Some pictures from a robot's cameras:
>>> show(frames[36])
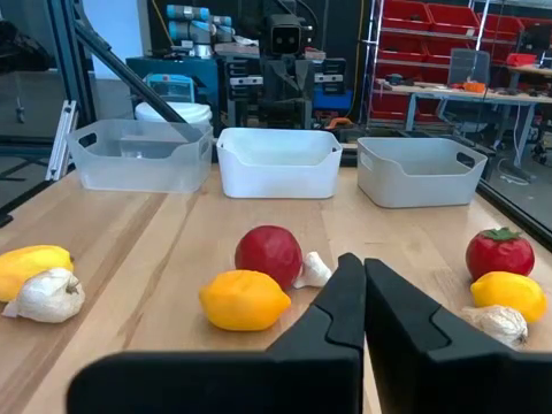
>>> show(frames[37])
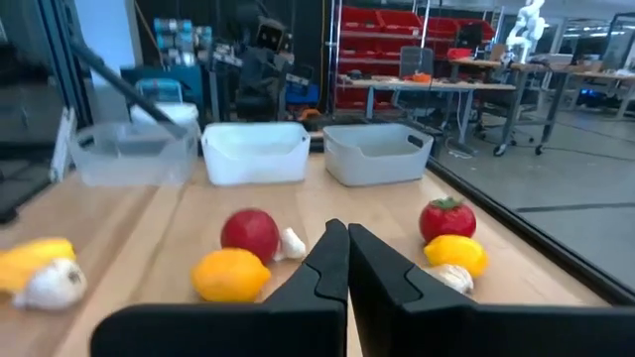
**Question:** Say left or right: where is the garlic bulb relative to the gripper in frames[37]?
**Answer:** right

